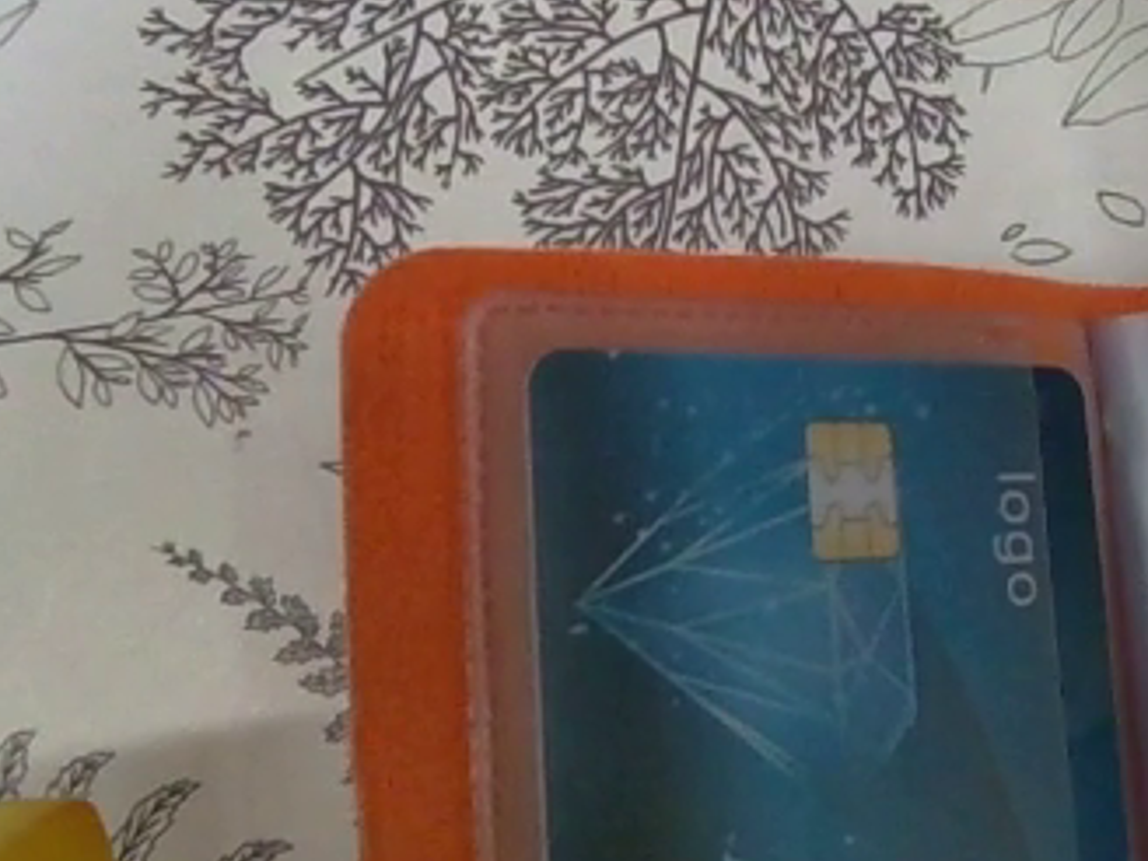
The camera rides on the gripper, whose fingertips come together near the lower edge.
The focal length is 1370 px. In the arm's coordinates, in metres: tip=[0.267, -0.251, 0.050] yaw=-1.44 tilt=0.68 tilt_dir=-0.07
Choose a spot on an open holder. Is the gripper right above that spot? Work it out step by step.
Open holder: at (425, 565)
Where the gripper would land: (779, 841)
Gap right in the image ~ -0.027 m
Gap up in the image ~ 0.021 m
Image right, in the arm's axes = (cos(yaw), sin(yaw)) = (cos(-1.44), sin(-1.44)) = (0.130, -0.991)
Image up, in the arm's axes = (-sin(yaw), cos(yaw)) = (0.991, 0.130)
Move = gap right * image right + gap up * image up = -0.027 * (0.130, -0.991) + 0.021 * (0.991, 0.130) = (0.017, 0.029) m
Target = tip + move = (0.267, -0.251) + (0.017, 0.029) = (0.284, -0.222) m
Distance to move = sqrt(0.017**2 + 0.029**2) = 0.034 m
Lined up (within 0.02 m)? 0.034 >= 0.02, so no
